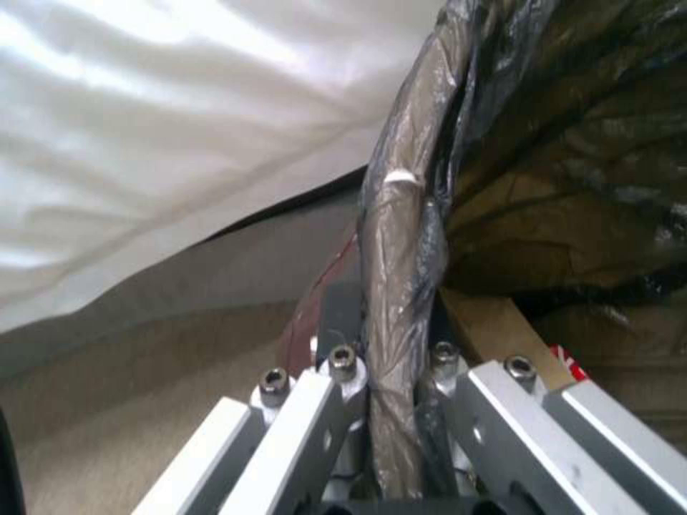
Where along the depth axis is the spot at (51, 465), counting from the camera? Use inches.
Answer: 20.1 in.
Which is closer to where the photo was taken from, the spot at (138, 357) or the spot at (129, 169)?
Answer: The spot at (129, 169).
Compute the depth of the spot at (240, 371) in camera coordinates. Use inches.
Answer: 21.5 in.
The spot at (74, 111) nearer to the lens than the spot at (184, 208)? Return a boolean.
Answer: True
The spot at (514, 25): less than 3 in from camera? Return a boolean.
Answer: False
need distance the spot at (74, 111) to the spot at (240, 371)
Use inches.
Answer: 14.0 in.
